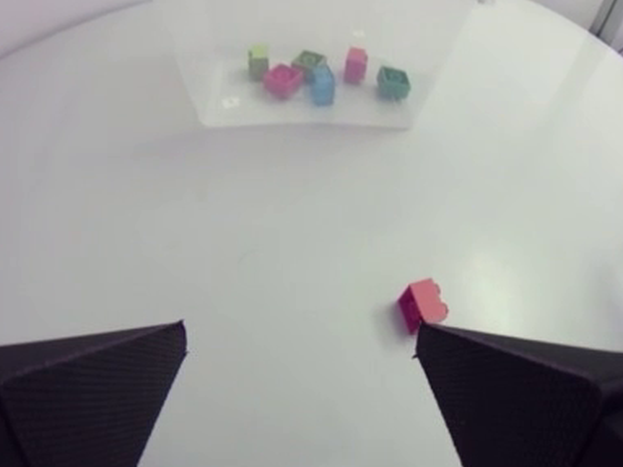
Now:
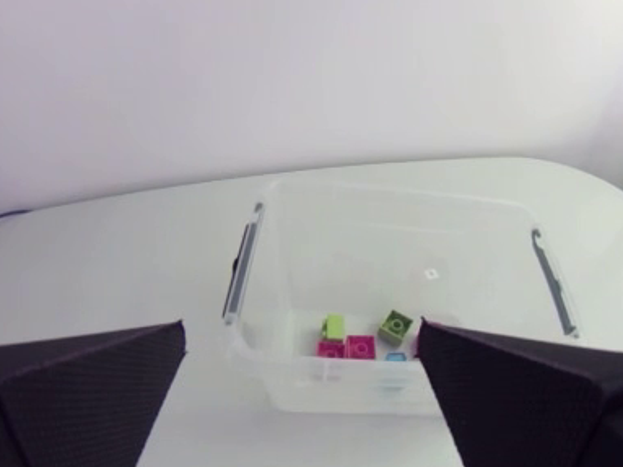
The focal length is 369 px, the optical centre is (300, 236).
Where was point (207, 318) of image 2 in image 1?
[141, 77]
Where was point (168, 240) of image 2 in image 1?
[109, 40]
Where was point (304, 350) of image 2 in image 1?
[235, 82]
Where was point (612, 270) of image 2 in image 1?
[558, 62]
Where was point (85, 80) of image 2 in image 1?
out of view
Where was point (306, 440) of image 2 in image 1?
[233, 148]
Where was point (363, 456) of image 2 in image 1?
[294, 158]
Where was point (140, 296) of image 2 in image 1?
[81, 80]
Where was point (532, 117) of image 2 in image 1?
out of view
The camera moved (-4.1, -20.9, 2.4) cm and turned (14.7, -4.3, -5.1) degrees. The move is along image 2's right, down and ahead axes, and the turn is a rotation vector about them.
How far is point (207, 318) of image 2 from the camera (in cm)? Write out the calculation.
Same point in image 1: (141, 77)
Lens distortion: too large to triangulate
Estimated depth ≈ 44.2 cm
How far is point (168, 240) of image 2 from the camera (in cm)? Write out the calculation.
Same point in image 1: (109, 40)
Lens distortion: too large to triangulate
Estimated depth ≈ 53.3 cm
